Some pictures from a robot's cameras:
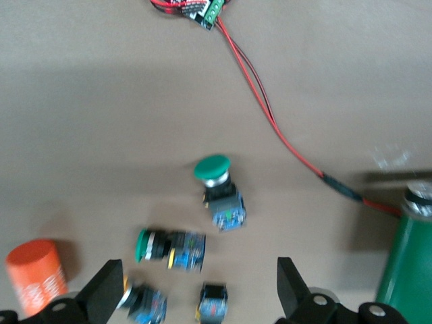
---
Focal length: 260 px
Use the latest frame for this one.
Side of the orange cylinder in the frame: left.
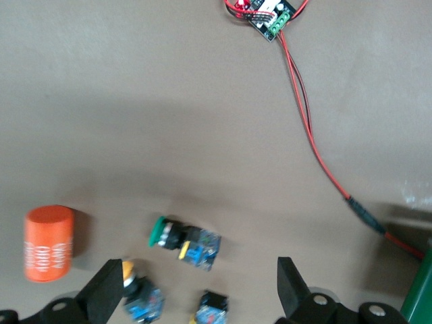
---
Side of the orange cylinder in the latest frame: left.
